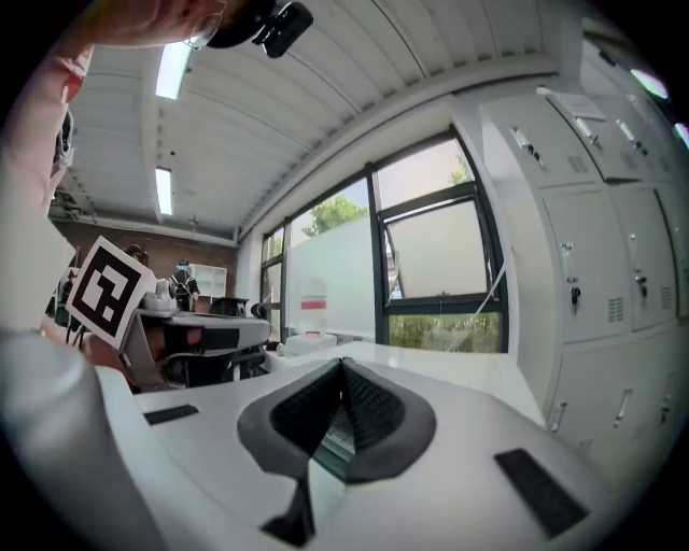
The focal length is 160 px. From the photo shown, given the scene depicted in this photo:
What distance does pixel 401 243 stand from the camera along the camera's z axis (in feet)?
4.645

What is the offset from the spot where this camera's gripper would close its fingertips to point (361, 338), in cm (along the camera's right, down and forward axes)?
(17.9, 54.2, 144.1)

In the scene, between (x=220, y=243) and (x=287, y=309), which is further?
(x=220, y=243)

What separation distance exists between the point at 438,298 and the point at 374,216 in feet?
2.972

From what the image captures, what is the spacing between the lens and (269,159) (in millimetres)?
1693

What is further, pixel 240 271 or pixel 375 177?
pixel 240 271

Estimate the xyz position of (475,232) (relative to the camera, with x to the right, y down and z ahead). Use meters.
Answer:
(0.992, -0.343, 1.008)

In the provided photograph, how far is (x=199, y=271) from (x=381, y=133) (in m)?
3.933

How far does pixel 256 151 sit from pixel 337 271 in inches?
69.72

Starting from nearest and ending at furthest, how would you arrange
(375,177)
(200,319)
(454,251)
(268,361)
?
1. (200,319)
2. (454,251)
3. (375,177)
4. (268,361)

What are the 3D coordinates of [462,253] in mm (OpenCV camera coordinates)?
(908, -191, 1078)

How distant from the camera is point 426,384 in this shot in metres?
0.071

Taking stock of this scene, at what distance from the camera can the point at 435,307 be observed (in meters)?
1.068

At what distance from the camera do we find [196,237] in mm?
2715

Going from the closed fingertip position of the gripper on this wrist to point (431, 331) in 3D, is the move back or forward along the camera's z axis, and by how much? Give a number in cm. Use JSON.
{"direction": "forward", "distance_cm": 104.9}

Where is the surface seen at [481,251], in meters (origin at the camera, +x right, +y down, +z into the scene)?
(1.025, -0.201, 0.988)

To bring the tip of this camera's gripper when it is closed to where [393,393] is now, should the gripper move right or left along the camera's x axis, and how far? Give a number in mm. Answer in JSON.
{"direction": "right", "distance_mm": 30}

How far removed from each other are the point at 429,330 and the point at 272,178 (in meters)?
2.671

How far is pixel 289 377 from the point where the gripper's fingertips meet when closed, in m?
0.035

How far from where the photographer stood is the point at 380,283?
52.08 inches

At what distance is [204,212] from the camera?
245.1cm

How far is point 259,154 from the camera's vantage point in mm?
1577

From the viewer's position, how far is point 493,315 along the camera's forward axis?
2.828 ft

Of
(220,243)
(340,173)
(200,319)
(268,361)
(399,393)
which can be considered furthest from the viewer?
(220,243)

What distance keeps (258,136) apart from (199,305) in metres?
3.268

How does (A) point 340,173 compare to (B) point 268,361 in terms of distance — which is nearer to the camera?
(A) point 340,173

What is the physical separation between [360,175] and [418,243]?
3.459 ft
